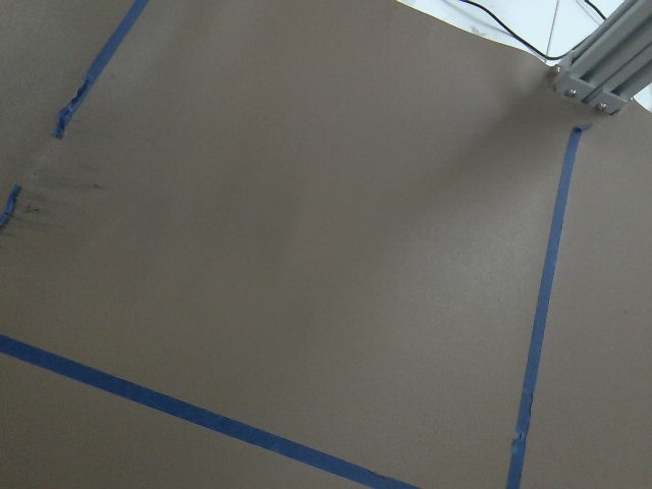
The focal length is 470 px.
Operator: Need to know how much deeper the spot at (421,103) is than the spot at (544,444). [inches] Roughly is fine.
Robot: Depth difference is 3 in.
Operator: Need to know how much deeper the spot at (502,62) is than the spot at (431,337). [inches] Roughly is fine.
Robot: Depth difference is 4 in.
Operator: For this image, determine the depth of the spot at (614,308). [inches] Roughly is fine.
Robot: Estimated at 15 in.
